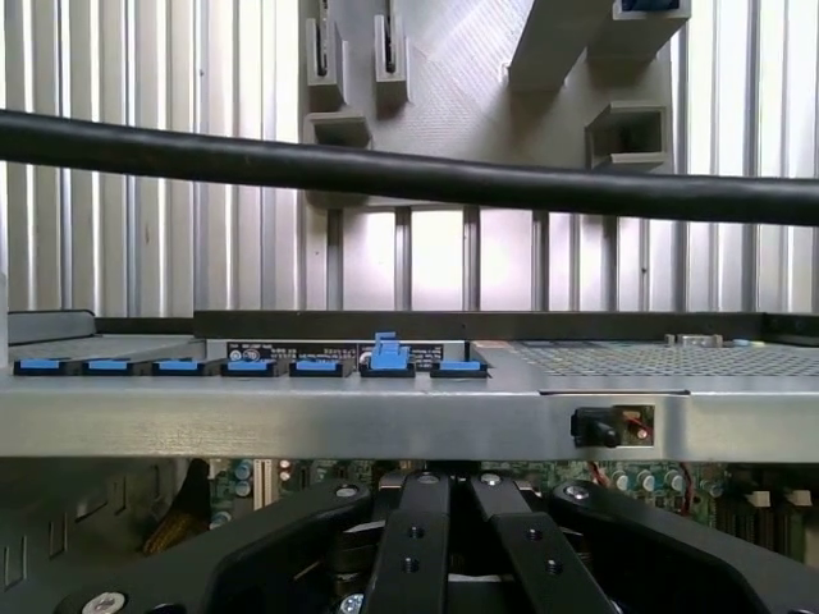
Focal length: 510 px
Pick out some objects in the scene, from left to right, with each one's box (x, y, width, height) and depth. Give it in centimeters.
blue plastic clip: [18, 358, 43, 12]; 14.3 cm
blue plastic clip: [86, 359, 43, 13]; 14.3 cm
blue plastic clip: [156, 359, 44, 12]; 14.4 cm
blue plastic clip: [227, 361, 44, 11]; 14.4 cm
green circuit board: [279, 459, 445, 67]; 26.7 cm
blue plastic clip: [296, 361, 42, 11]; 14.3 cm
blue plastic clip: [370, 333, 40, 38]; 15.1 cm

